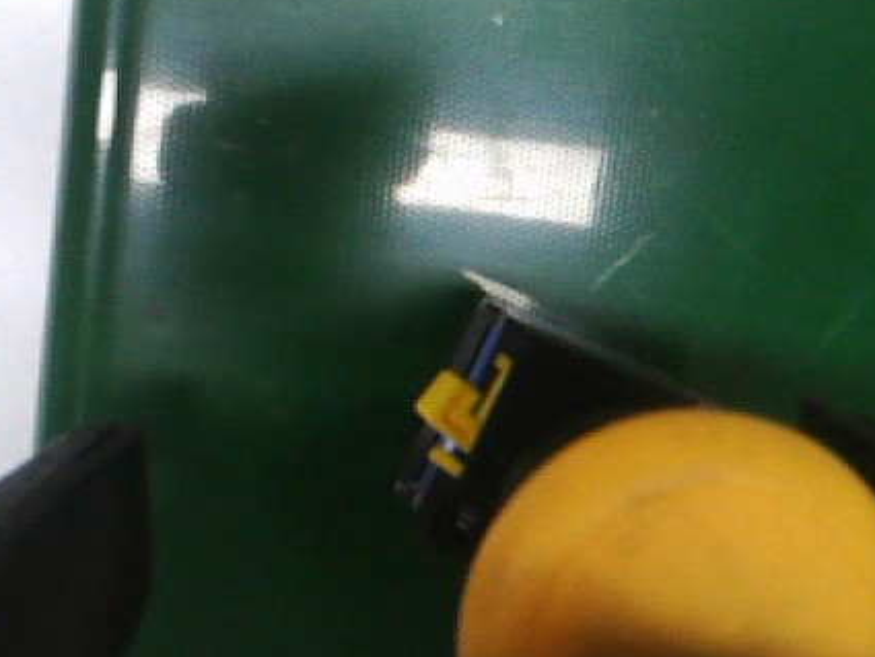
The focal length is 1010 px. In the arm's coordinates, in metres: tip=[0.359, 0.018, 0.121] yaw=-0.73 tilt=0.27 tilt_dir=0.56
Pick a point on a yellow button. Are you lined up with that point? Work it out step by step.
Yellow button: at (684, 604)
Where the gripper would land: (467, 545)
Error right in the image ≈ 0.015 m
Error up in the image ≈ 0.008 m (measured in the arm's xy plane; from this camera angle, the point appears below the landing spot)
Image right, in the arm's axes = (cos(yaw), sin(yaw)) = (cos(-0.73), sin(-0.73)) = (0.745, -0.667)
Image up, in the arm's axes = (-sin(yaw), cos(yaw)) = (0.667, 0.745)
Move = error right × image right + error up × image up = 0.015 × (0.745, -0.667) + 0.008 × (0.667, 0.745) = (0.017, -0.004) m
New position = tip + move = (0.359, 0.018) + (0.017, -0.004) = (0.376, 0.014) m
Length of the move = √(0.017² + (-0.004)²) = 0.017 m
Lined up (within 0.02 m)? 0.017 < 0.02, so yes
